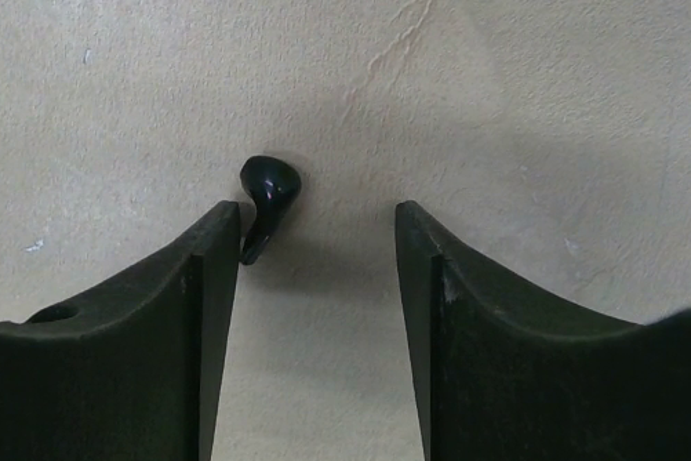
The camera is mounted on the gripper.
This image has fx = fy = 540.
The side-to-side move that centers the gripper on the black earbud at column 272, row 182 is 1.2 cm left.
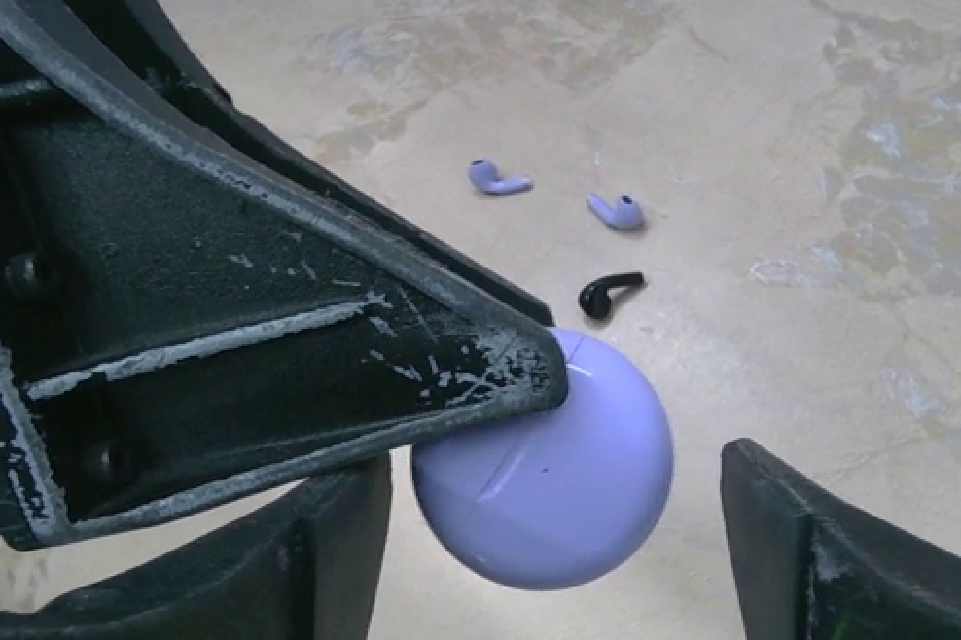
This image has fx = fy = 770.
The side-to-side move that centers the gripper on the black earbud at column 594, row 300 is 1.6 cm right.
